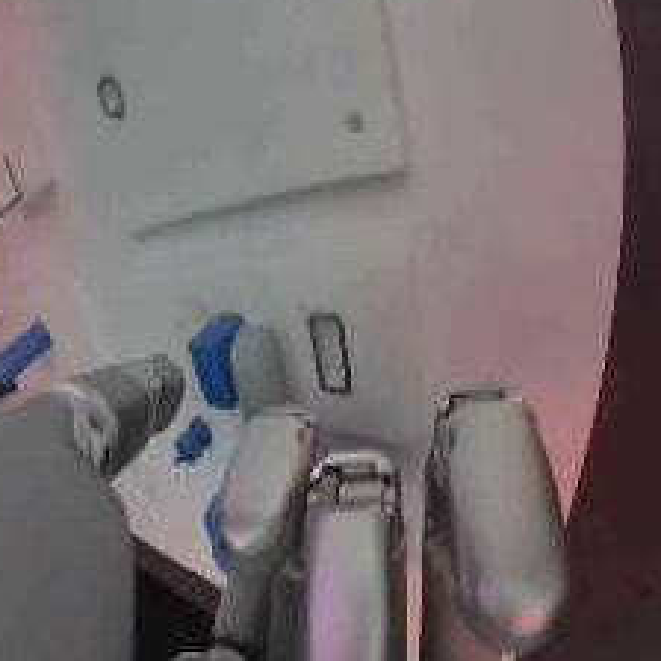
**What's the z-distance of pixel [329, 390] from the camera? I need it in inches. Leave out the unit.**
5.2

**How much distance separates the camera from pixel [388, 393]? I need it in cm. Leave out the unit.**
12.5

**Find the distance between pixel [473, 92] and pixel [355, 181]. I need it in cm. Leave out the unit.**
3.6

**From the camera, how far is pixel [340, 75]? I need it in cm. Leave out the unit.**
9.2

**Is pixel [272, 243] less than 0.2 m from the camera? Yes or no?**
Yes

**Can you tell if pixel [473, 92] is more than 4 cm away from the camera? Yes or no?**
Yes

